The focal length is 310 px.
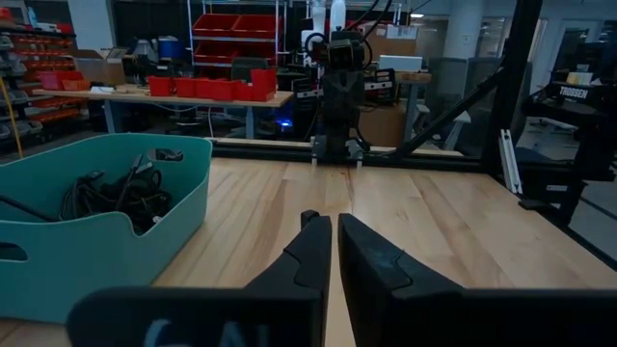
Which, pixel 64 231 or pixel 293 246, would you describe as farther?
pixel 64 231

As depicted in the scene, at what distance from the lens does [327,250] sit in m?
0.078

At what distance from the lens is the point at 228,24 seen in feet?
12.332

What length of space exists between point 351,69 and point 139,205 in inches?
16.15

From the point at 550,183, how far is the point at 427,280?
825 mm

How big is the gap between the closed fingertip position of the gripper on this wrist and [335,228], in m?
0.379

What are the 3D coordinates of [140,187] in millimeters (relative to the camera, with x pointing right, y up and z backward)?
(-240, -15, -436)

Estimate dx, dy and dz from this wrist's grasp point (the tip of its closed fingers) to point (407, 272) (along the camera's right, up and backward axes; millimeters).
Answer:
(10, -1, 44)

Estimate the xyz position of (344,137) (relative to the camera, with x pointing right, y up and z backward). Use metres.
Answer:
(0.080, 0.094, -0.740)

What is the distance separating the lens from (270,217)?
0.507m

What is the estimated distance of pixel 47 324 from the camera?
0.295 metres

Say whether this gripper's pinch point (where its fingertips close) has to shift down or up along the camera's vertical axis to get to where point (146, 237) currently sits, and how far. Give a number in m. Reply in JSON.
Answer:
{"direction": "down", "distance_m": 0.041}

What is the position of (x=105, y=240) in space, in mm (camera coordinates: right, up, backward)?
(-175, -54, -264)

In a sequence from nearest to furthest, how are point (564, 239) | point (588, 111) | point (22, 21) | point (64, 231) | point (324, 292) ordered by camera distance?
point (324, 292)
point (64, 231)
point (564, 239)
point (588, 111)
point (22, 21)

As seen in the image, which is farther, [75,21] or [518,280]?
[75,21]

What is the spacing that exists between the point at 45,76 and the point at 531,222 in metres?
2.918

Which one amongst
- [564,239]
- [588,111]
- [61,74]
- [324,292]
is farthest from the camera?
[61,74]

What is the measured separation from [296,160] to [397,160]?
248 mm

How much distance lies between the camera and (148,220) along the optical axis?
397 millimetres

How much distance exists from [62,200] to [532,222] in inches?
28.13

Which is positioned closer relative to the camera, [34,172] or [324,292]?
[324,292]

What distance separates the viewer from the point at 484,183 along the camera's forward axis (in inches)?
26.94

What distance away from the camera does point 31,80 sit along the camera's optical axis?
3.370 meters

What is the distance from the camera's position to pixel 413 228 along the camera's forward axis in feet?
1.610

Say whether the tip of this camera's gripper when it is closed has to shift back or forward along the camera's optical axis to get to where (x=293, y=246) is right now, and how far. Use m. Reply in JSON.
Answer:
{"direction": "back", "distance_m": 0.031}

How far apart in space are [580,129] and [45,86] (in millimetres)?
2992

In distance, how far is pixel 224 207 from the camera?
1.756ft
